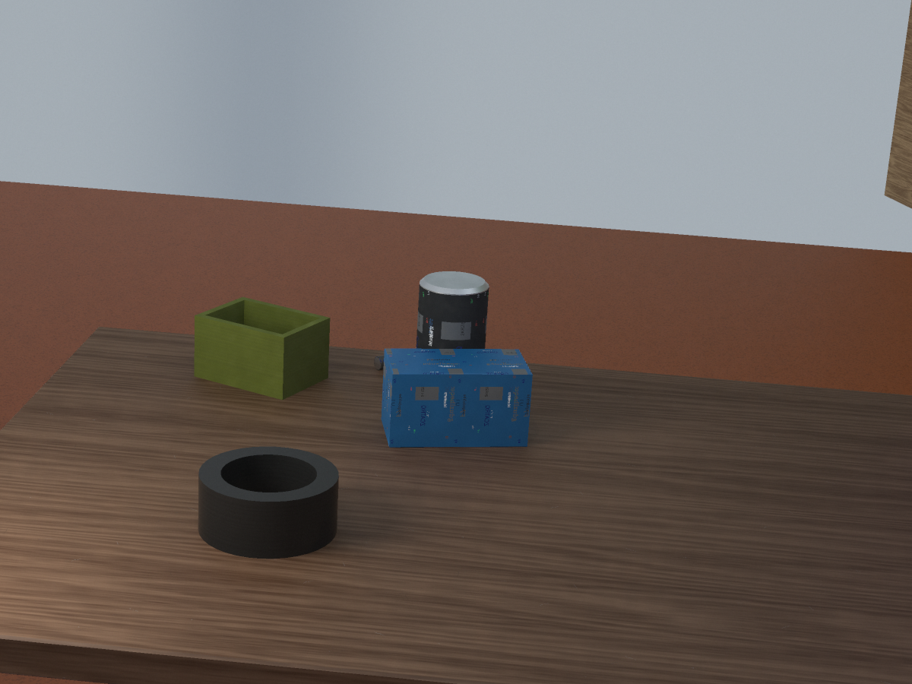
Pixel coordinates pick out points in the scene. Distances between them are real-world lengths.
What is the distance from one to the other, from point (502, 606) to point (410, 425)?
30.9 centimetres

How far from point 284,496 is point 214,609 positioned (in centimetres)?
11.6

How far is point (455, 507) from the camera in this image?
4.731 ft

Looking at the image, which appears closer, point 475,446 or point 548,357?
point 475,446

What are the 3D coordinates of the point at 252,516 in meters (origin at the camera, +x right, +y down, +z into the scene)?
(-0.155, 0.133, 1.320)

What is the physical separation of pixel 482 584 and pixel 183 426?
0.394 m

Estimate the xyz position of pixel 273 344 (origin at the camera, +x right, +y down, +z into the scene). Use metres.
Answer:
(-0.174, 0.003, 1.644)

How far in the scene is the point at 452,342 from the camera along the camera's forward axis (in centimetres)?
162.7

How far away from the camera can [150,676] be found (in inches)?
46.96

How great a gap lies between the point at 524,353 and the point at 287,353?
122.67 inches

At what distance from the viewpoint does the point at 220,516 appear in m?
1.331

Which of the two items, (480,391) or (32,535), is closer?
(32,535)

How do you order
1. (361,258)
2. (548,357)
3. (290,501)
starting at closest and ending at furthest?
(290,501) → (548,357) → (361,258)

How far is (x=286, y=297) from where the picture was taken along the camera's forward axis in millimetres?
5106

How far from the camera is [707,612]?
4.221ft

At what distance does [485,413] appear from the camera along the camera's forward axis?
5.116ft

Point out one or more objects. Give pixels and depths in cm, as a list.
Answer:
- box [456, 397]: 155.1 cm

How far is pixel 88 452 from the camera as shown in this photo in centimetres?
150.9
